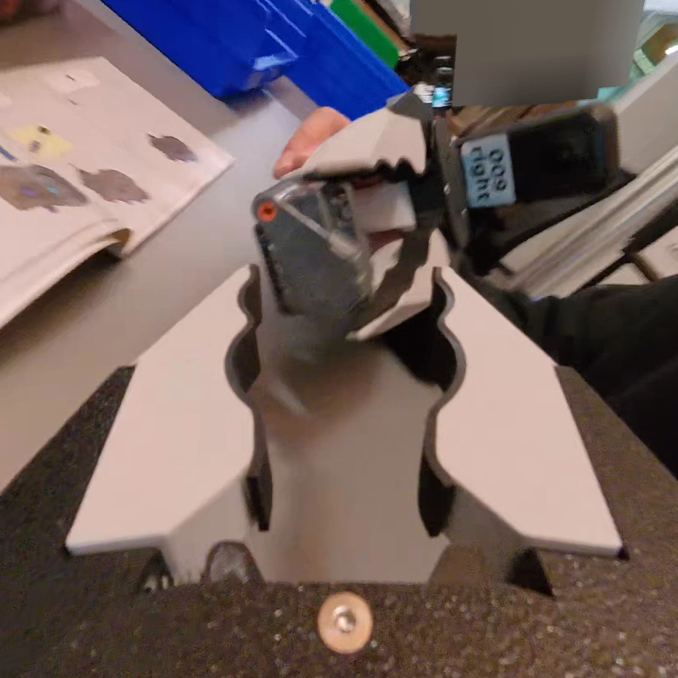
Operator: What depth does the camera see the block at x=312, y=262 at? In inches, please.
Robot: 6.1 in.
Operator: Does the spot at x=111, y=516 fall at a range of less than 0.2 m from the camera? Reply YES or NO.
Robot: YES.
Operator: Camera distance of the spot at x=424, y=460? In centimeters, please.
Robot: That's 8.0 cm.
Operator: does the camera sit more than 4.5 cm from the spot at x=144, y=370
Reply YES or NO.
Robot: YES.
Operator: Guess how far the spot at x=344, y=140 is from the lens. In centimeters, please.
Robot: The camera is 15.5 cm from the spot at x=344, y=140.
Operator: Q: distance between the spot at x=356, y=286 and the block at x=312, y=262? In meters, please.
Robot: 0.018 m
